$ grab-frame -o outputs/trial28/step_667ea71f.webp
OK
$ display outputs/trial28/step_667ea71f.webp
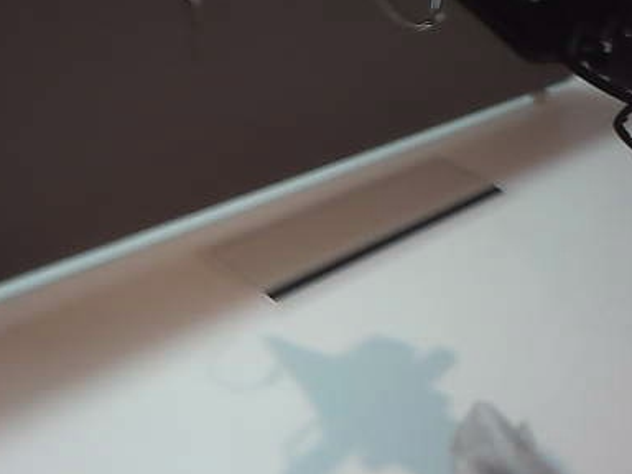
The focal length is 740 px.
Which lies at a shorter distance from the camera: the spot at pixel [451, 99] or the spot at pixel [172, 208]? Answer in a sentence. The spot at pixel [172, 208] is the nearer one.
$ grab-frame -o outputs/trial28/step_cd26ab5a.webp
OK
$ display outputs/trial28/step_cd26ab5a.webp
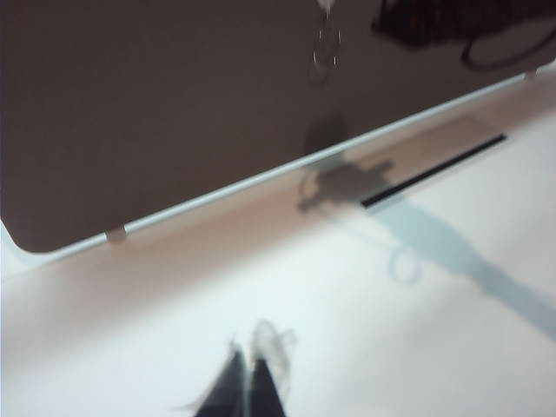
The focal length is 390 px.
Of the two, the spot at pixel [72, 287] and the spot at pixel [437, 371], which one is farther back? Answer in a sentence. I'd go with the spot at pixel [72, 287].
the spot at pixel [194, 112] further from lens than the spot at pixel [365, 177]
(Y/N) N
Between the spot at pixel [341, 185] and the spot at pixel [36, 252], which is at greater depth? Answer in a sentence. My answer is the spot at pixel [341, 185].
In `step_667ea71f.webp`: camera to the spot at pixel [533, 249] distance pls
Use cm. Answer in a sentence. I'd say 79.3 cm.
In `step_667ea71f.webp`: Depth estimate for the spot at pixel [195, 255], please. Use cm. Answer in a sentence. I'd say 70.6 cm.
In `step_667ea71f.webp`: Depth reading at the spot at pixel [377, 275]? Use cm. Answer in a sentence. That's 71.7 cm.
